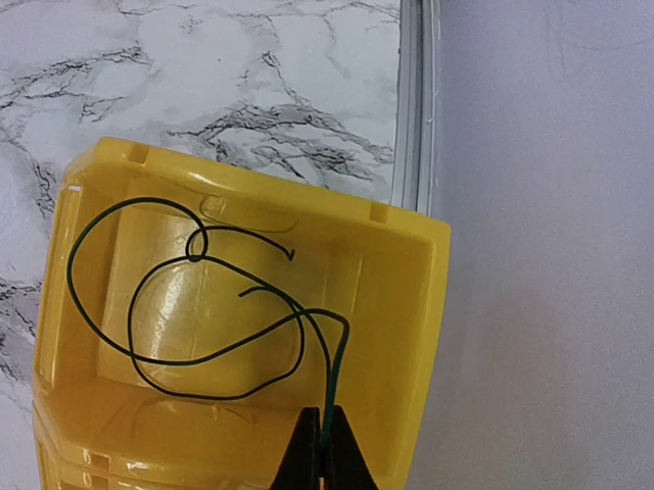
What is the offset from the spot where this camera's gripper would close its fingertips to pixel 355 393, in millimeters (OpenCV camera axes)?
(17, 25, 73)

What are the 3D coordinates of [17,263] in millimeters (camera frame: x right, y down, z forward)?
(-178, 13, 156)

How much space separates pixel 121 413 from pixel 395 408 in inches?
4.81

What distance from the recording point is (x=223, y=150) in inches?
7.63

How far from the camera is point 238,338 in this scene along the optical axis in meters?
0.186

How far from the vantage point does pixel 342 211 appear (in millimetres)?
125

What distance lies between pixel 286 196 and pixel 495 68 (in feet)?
0.627

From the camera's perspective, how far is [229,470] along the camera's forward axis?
110 millimetres

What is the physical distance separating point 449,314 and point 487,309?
1.44 inches

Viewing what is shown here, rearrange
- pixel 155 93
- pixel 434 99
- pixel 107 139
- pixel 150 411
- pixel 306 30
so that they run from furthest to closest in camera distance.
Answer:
pixel 434 99 → pixel 306 30 → pixel 155 93 → pixel 150 411 → pixel 107 139

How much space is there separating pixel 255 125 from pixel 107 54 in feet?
0.375

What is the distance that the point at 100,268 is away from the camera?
0.530ft

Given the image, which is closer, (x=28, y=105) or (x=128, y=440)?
(x=128, y=440)

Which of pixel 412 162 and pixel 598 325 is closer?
pixel 598 325

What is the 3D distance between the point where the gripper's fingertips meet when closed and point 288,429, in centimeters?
8.3

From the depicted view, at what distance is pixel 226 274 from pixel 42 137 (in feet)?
0.482

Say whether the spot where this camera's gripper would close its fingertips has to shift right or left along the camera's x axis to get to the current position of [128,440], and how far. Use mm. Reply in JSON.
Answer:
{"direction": "left", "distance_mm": 75}

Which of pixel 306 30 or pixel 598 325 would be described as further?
pixel 306 30

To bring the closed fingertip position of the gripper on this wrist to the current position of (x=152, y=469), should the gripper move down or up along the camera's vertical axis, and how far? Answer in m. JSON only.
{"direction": "down", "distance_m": 0.030}

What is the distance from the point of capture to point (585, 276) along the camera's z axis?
5.13 inches

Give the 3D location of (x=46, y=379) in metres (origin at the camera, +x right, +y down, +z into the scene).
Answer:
(-0.125, 0.063, 0.120)

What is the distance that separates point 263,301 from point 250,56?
0.153 m

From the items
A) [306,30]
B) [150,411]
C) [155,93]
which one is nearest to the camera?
[150,411]

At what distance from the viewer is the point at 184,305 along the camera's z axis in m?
0.180

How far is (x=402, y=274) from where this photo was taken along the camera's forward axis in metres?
0.150

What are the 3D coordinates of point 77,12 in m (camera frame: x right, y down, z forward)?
(-0.171, -0.163, 0.172)

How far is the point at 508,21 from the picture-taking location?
0.624 feet
